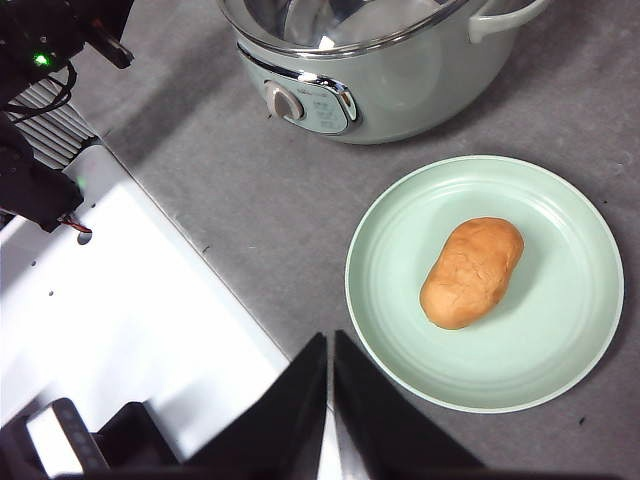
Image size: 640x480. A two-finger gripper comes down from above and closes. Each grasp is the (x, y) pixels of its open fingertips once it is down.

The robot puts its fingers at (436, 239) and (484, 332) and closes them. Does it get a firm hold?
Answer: Yes

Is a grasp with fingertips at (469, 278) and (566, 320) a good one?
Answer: No

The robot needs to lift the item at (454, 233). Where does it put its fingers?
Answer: [[428, 256], [520, 301]]

